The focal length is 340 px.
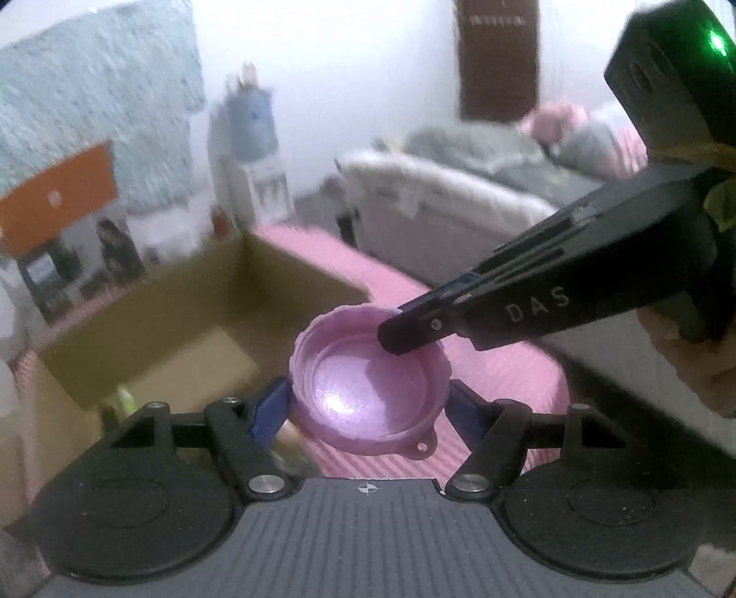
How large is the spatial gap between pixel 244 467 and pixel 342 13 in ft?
7.94

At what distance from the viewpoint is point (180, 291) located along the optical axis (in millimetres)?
357

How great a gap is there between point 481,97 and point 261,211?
2.15 m

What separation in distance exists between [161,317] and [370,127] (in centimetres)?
223.2

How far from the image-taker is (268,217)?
1.77 meters

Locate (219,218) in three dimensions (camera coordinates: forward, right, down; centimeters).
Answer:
(164.8, -78.4, -44.7)

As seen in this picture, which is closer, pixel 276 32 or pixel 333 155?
pixel 276 32

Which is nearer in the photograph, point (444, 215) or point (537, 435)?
point (537, 435)

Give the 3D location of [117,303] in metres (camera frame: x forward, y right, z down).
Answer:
(0.301, -0.273, -0.001)

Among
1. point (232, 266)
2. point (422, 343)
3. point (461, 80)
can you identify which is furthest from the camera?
point (461, 80)

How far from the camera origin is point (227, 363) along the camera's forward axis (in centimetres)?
36.4

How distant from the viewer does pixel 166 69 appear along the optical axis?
1.18 meters

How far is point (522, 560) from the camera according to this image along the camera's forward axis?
0.131 ft

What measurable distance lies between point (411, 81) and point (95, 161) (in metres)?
2.27

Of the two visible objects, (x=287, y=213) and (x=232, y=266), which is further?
(x=287, y=213)

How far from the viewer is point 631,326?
0.45 meters

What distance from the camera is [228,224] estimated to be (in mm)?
1690

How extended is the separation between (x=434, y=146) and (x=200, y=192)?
135.8cm

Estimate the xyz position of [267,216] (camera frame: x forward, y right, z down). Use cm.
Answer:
(176.3, -54.8, -47.2)

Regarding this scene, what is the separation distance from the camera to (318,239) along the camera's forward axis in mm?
578

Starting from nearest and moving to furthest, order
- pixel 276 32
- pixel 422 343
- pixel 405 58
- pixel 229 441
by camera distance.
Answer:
1. pixel 229 441
2. pixel 422 343
3. pixel 276 32
4. pixel 405 58

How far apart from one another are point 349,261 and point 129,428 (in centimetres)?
44.5

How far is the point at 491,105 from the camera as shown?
246.8cm
